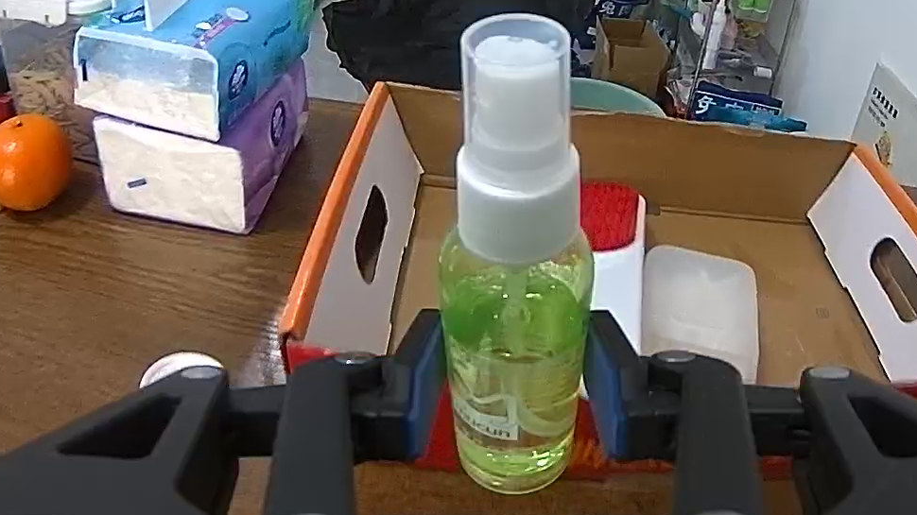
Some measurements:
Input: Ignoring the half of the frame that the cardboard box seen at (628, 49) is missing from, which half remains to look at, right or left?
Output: right
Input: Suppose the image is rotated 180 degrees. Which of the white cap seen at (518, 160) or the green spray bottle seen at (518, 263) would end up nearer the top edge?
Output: the green spray bottle
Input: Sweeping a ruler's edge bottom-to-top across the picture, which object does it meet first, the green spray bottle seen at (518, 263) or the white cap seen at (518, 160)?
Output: the green spray bottle
